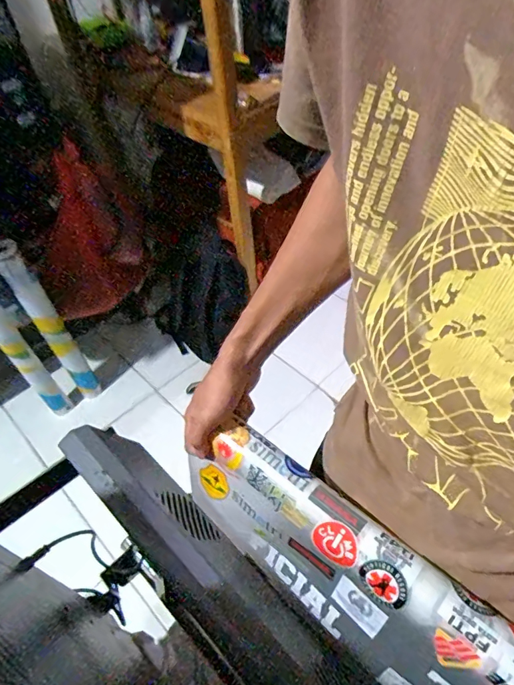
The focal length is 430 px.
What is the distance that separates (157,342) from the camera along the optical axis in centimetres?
157.1

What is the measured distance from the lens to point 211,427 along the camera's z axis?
483 millimetres

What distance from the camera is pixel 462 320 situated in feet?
0.835

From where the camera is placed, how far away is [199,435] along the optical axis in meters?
0.487

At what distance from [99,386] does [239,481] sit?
1.100 m

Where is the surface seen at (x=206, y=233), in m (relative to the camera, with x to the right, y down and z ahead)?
(-0.163, -0.359, 1.471)

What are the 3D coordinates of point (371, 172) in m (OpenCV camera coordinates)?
(0.063, -0.092, 0.236)

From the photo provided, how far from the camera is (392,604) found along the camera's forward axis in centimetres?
38.6

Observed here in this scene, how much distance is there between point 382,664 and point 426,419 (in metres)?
0.318

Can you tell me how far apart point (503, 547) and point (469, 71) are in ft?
1.153

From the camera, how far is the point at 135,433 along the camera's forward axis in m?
1.409

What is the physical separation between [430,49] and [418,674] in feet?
1.654

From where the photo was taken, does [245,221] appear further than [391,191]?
Yes

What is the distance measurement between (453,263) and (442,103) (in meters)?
0.082

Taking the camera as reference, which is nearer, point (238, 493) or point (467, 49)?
point (467, 49)

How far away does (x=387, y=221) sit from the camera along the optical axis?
9.66 inches

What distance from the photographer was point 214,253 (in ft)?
4.882

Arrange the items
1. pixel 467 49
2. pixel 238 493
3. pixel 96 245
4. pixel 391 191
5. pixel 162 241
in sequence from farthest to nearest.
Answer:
pixel 162 241 → pixel 96 245 → pixel 238 493 → pixel 391 191 → pixel 467 49

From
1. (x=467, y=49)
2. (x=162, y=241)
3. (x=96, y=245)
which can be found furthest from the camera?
(x=162, y=241)

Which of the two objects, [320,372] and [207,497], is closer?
[207,497]

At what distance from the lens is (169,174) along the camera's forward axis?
141.8cm

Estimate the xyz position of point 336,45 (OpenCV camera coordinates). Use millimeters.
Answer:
(43, -157, 233)

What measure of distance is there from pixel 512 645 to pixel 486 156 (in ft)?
1.266
